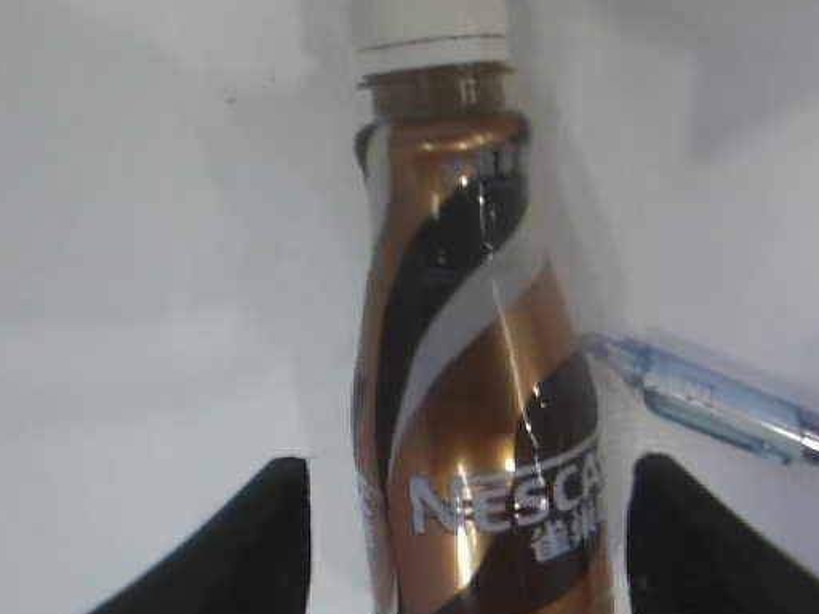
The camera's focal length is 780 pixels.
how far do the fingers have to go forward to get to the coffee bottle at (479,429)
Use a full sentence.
Only counting the approach direction, the coffee bottle at (479,429) is forward of the fingertip plane by 34 millimeters.

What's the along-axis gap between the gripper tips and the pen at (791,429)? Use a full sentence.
The forward distance from the fingertips along the approach axis to the pen at (791,429) is 76 millimeters.

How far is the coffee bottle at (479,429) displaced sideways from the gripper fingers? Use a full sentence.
The lateral offset of the coffee bottle at (479,429) from the gripper fingertips is 2 millimeters to the right.

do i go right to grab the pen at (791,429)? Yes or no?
yes

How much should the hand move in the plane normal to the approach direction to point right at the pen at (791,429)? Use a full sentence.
The sideways and vertical offset from the gripper's axis to the pen at (791,429) is 82 millimeters to the right and 29 millimeters down.

